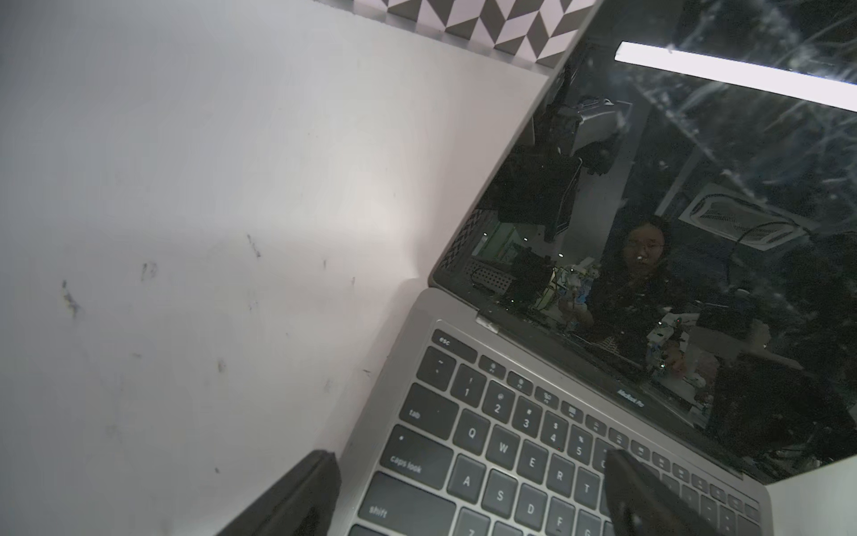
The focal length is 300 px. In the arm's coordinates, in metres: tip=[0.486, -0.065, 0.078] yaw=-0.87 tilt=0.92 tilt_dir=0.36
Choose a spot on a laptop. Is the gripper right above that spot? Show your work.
Laptop: at (623, 315)
Where the gripper would land: (393, 433)
Error right in the picture ≈ 0.117 m
Error up in the picture ≈ 0.055 m
Picture right, in the arm's axes = (cos(yaw), sin(yaw)) = (cos(-0.87), sin(-0.87)) = (0.645, -0.764)
Picture up, in the arm's axes = (-sin(yaw), cos(yaw)) = (0.764, 0.645)
Move = error right · picture right + error up · picture up = 0.117 · (0.645, -0.764) + 0.055 · (0.764, 0.645) = (0.117, -0.054) m
Goal = tip + move = (0.486, -0.065) + (0.117, -0.054) = (0.603, -0.119) m
Length of the move = √(0.117² + (-0.054)²) = 0.129 m
Lined up (within 0.02 m)? 0.129 ≥ 0.02, so no
